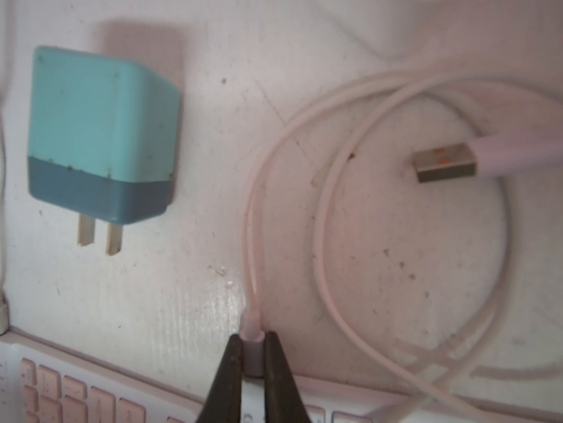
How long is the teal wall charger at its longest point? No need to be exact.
about 7 centimetres
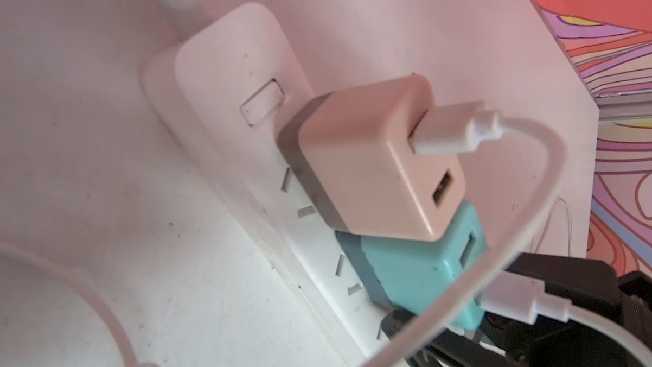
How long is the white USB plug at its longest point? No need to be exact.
about 2 centimetres
